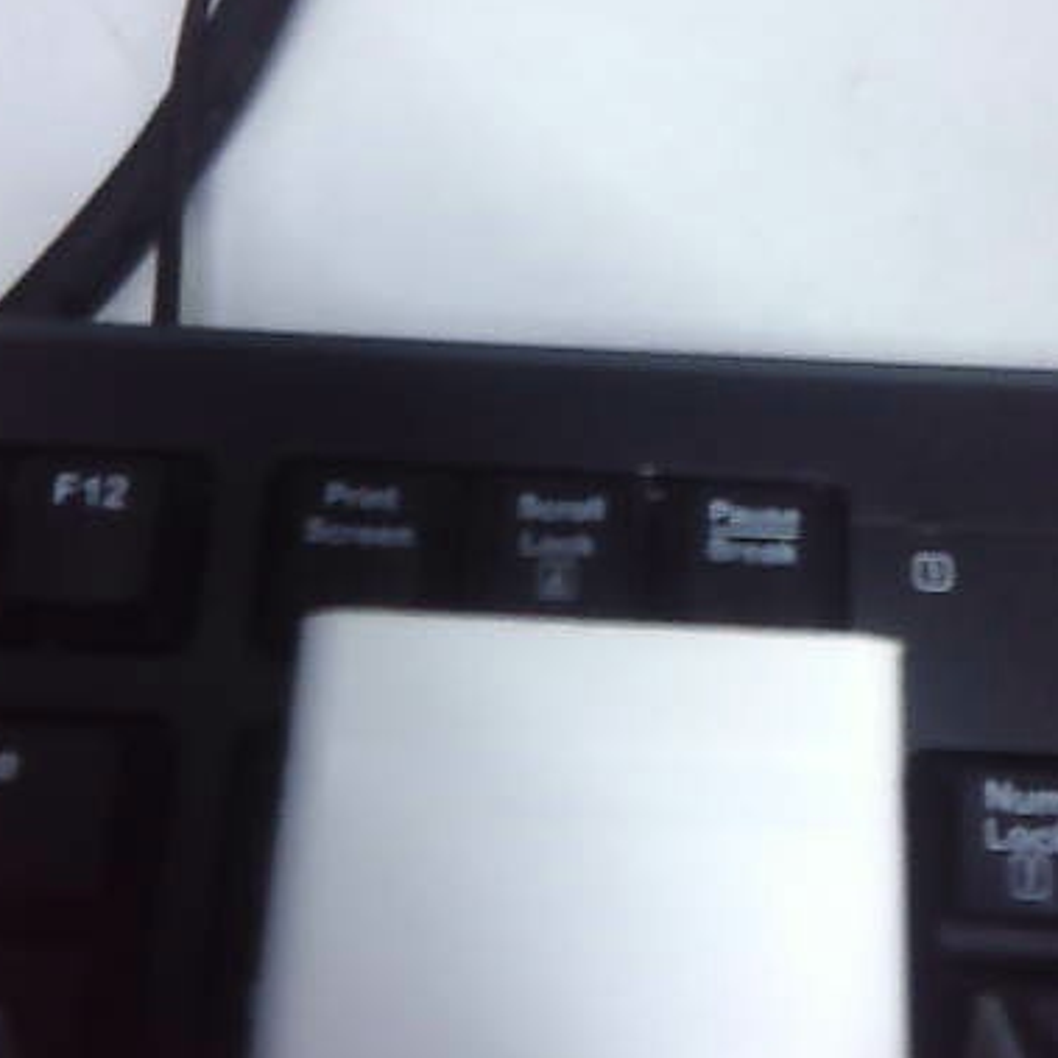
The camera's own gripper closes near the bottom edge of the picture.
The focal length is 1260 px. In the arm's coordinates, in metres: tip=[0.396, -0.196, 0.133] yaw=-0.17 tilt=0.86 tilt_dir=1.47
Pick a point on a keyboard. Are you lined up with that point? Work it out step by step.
Keyboard: pixel (9, 562)
Going straight down, the gripper lands at: (481, 1014)
Offset right in the image ≈ -0.047 m
Offset up in the image ≈ 0.037 m
Image right, in the arm's axes = (cos(yaw), sin(yaw)) = (cos(-0.17), sin(-0.17)) = (0.986, -0.169)
Image up, in the arm's axes = (-sin(yaw), cos(yaw)) = (0.169, 0.986)
Move = offset right × image right + offset up × image up = -0.047 × (0.986, -0.169) + 0.037 × (0.169, 0.986) = (-0.040, 0.044) m
Goal = tip + move = (0.396, -0.196) + (-0.040, 0.044) = (0.356, -0.152) m
Length of the move = √((-0.040)² + 0.044²) = 0.059 m
Lined up (within 0.02 m)? 0.059 ≥ 0.02, so no
